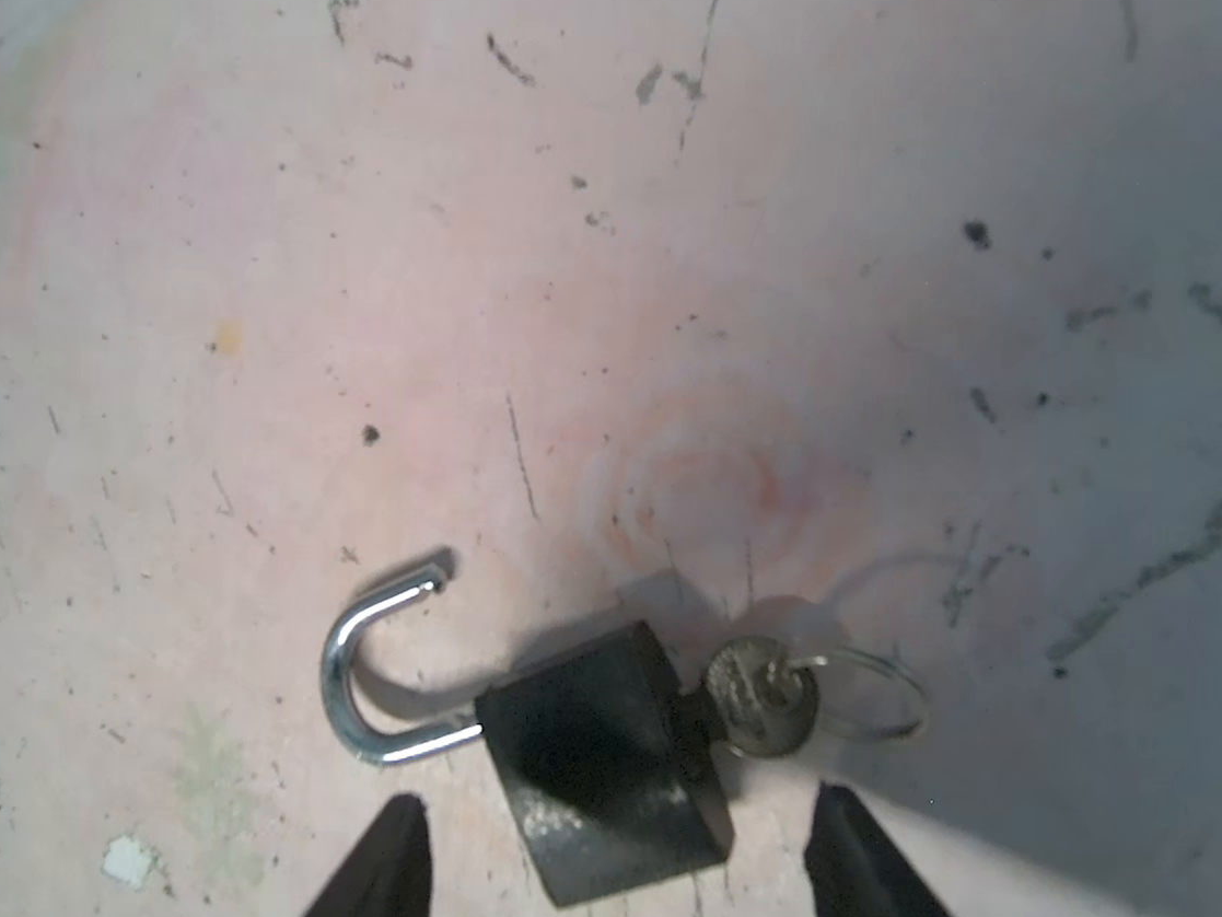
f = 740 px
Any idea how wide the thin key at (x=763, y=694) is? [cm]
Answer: 1.5 cm
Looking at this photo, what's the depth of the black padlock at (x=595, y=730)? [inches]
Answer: 4.1 in
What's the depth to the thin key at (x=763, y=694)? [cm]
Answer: 10.5 cm
